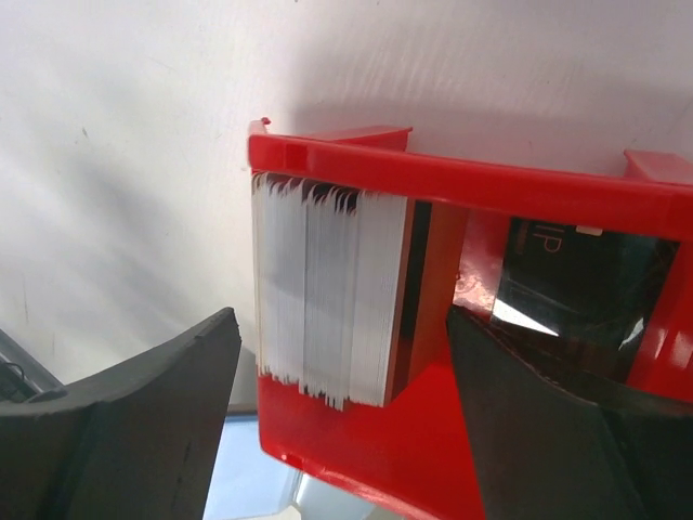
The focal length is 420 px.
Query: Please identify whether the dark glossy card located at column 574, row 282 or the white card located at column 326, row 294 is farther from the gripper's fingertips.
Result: the dark glossy card
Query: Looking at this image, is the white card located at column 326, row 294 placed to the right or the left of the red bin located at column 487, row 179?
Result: left
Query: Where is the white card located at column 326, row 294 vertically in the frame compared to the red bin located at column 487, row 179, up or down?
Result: down
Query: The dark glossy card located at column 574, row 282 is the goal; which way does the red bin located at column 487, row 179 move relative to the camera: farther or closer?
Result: farther
